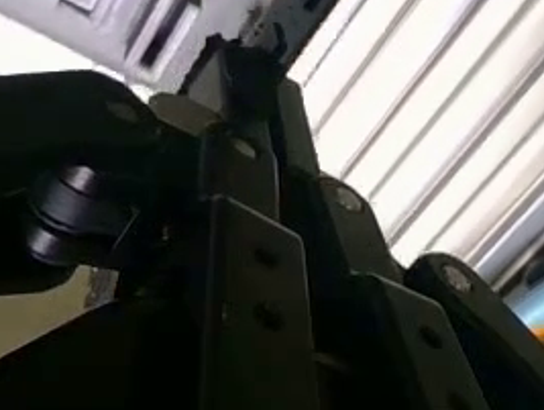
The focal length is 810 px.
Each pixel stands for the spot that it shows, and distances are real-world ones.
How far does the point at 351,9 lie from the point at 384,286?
0.23 m

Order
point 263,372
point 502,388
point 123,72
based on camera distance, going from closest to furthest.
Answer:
point 263,372 → point 502,388 → point 123,72

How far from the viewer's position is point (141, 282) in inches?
4.24

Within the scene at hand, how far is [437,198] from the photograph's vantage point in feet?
1.20

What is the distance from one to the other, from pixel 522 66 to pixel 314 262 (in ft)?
0.81

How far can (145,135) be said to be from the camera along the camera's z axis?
107 millimetres

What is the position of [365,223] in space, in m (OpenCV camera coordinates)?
(0.014, 0.003, 0.120)

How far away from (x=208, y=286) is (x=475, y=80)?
273 mm

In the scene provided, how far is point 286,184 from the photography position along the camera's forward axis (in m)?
0.13

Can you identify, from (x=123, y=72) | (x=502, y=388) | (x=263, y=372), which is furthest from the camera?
(x=123, y=72)

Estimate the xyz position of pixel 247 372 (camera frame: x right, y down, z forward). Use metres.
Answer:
(-0.002, 0.015, 0.075)

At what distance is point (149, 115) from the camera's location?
0.11m

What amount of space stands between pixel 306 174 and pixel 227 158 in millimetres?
19

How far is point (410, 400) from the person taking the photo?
8.2 centimetres

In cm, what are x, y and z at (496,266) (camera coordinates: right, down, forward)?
(10.4, 2.8, 38.8)

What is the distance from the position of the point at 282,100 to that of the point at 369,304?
0.191 ft

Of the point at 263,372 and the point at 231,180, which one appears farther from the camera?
the point at 231,180

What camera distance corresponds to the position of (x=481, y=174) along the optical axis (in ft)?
1.18

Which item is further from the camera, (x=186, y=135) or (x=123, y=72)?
(x=123, y=72)

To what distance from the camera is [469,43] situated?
0.32 m

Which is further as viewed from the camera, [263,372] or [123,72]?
[123,72]

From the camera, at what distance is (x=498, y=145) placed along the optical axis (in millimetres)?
352

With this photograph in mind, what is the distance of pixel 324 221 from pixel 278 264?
0.03 metres
